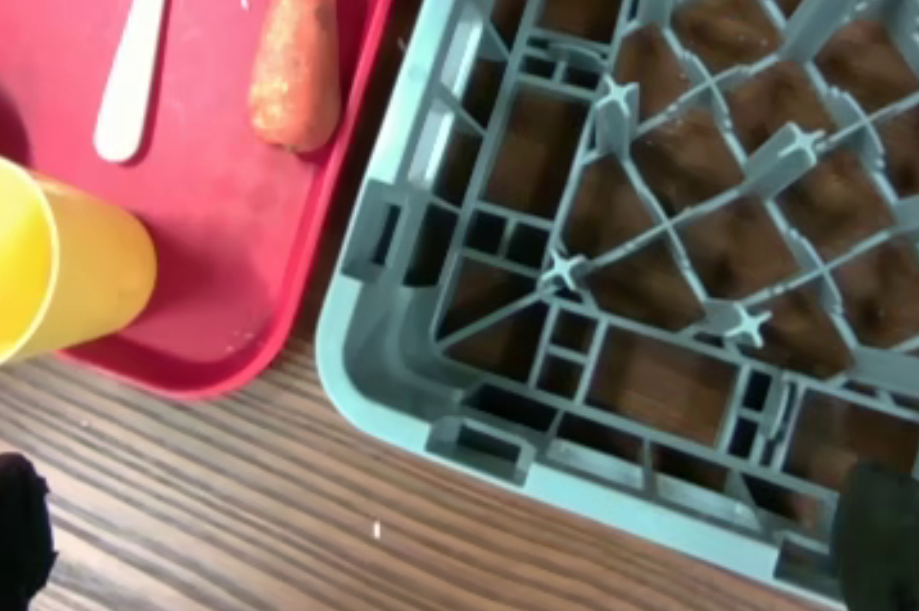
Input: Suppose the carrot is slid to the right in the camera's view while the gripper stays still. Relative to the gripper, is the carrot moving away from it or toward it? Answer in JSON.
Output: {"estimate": "toward it"}
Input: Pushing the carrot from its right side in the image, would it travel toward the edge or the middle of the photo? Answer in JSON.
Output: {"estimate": "the edge"}
